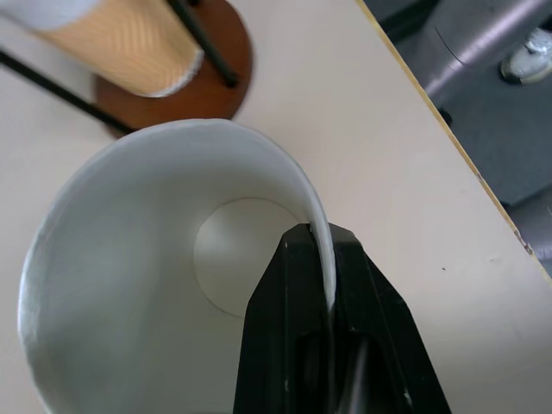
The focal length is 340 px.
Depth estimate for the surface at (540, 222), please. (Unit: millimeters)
382 millimeters
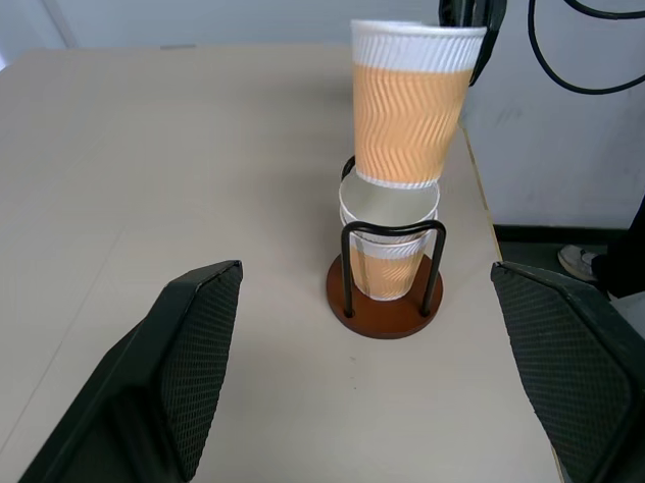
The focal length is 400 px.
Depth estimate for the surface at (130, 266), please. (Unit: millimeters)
394 millimeters
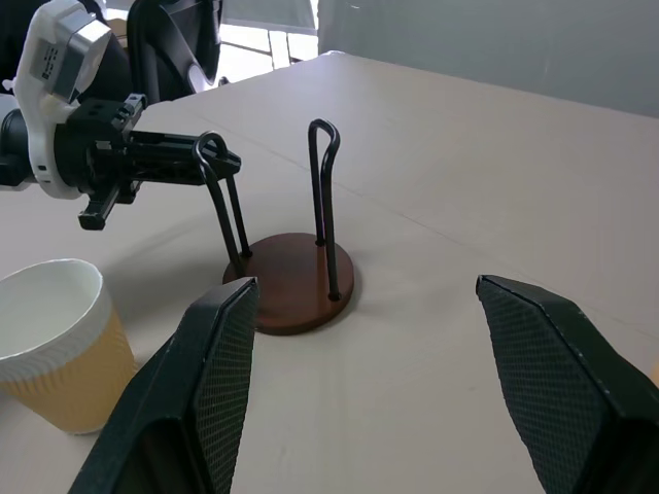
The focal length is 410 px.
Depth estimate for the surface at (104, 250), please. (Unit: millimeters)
373 millimeters
